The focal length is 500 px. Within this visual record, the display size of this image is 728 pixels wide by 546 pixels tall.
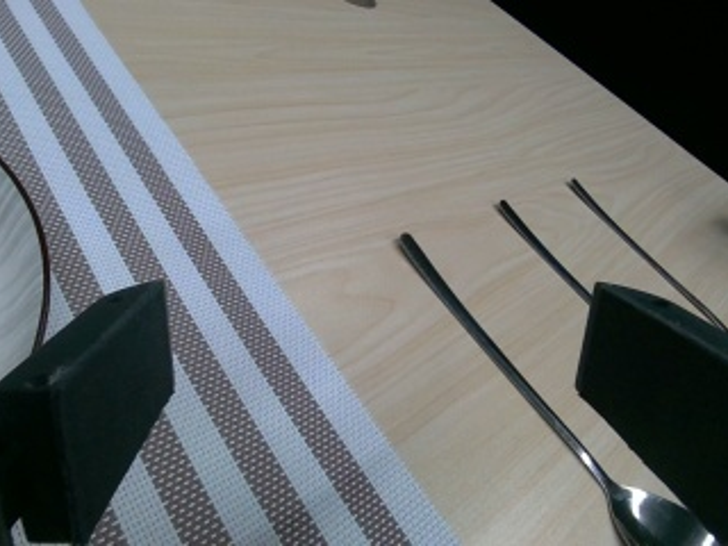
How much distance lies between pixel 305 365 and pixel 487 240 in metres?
0.141

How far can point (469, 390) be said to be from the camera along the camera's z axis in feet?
0.660

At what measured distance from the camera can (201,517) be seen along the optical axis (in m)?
0.132

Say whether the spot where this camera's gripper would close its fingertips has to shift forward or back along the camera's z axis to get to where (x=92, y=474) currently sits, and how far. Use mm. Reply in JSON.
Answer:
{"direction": "back", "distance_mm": 49}

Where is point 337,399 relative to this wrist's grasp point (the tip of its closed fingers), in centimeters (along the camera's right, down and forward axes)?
(-1.2, 3.7, 6.0)

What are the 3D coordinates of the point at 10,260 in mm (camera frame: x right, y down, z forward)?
(-99, -4, 131)

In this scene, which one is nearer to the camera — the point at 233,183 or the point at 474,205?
the point at 233,183

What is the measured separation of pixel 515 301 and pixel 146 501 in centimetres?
18.6

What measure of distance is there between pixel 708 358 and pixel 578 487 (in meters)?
0.143

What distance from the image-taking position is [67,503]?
61mm

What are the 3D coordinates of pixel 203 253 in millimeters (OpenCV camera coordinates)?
(-63, -8, 190)

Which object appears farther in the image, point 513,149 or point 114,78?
point 513,149

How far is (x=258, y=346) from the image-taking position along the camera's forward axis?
0.569 feet

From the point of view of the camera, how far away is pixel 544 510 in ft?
0.589

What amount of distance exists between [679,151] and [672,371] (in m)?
0.517

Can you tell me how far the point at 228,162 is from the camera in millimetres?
230

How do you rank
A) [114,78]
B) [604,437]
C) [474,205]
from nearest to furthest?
1. [604,437]
2. [114,78]
3. [474,205]

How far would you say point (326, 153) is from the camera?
0.266 meters

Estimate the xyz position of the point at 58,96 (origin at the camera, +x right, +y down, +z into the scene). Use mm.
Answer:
(-138, -79, 212)

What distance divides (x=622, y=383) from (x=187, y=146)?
0.665 ft

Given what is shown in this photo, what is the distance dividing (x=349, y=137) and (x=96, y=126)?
0.133 m

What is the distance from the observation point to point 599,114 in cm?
48.4

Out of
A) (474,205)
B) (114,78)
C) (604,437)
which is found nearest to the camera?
(604,437)

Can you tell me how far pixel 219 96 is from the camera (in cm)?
26.0

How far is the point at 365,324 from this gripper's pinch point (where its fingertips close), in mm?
88

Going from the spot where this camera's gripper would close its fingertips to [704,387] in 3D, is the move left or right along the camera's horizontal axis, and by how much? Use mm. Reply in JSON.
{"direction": "right", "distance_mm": 46}

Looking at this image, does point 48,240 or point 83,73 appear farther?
point 83,73
